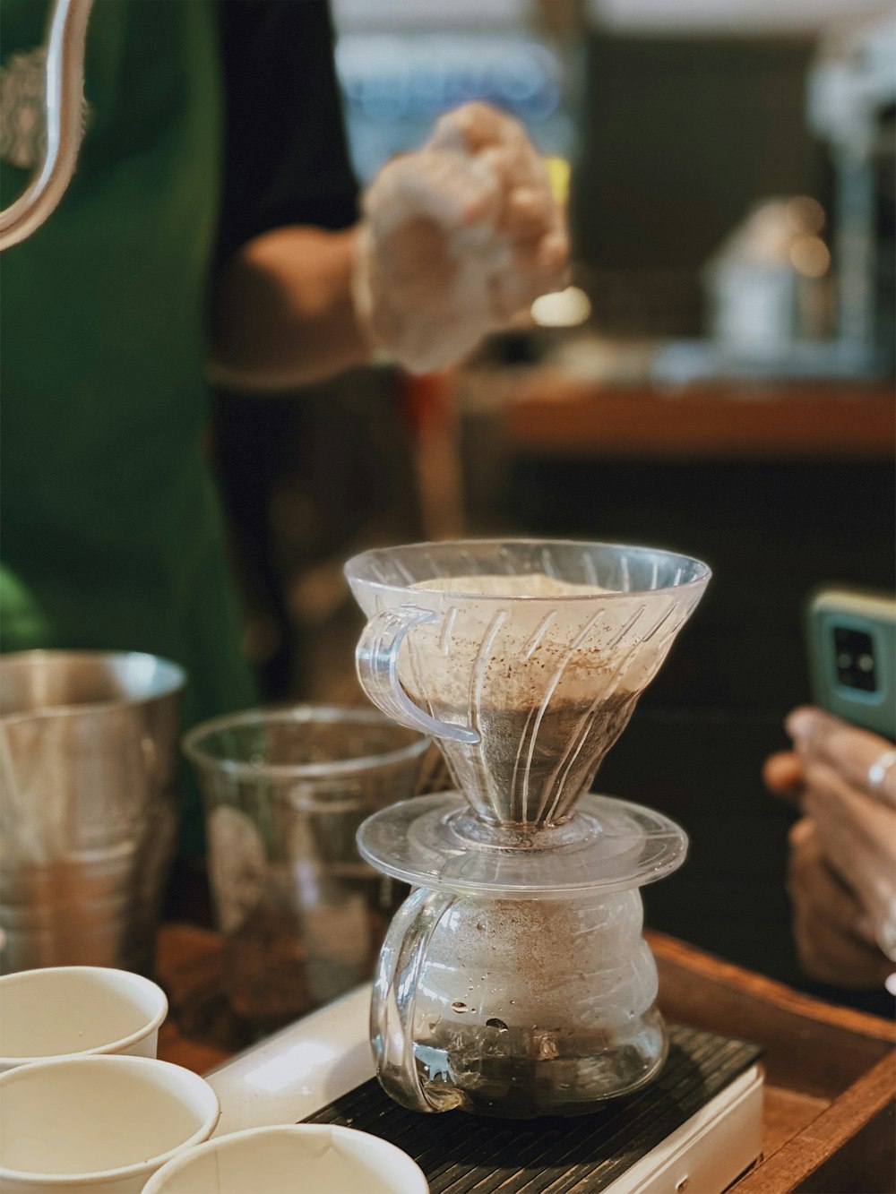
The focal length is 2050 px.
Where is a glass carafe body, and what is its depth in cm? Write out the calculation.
Location: (516, 1004)
Edges: (373, 1009), (655, 997)
Span in the image = √((655 − 373)² + (1009 − 997)²) = 282 px
Actual span ≈ 9.3 cm
Depth = focal length × actual span ÷ span in the image = 2050 × 9.3 ÷ 282 = 67.6 cm
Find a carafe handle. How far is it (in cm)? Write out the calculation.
Location: (404, 1004)
Edges: (404, 1104), (416, 888)
Span in the image = √((416 − 404)² + (1104 − 888)²) = 216 px
Actual span ≈ 7.2 cm
Depth = focal length × actual span ÷ span in the image = 2050 × 7.2 ÷ 216 = 68.3 cm
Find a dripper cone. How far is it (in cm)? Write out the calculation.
Location: (519, 658)
Edges: (361, 673), (673, 640)
Span in the image = √((673 − 361)² + (673 − 640)²) = 314 px
Actual span ≈ 10.3 cm
Depth = focal length × actual span ÷ span in the image = 2050 × 10.3 ÷ 314 = 67.2 cm
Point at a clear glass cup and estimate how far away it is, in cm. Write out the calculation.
Location: (297, 849)
Edges: (281, 1026), (310, 706)
Span in the image = √((310 − 281)² + (1026 − 706)²) = 321 px
Actual span ≈ 13.1 cm
Depth = focal length × actual span ÷ span in the image = 2050 × 13.1 ÷ 321 = 83.7 cm
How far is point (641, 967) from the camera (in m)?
0.699
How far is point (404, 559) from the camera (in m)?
0.730
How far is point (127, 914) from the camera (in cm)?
82.8
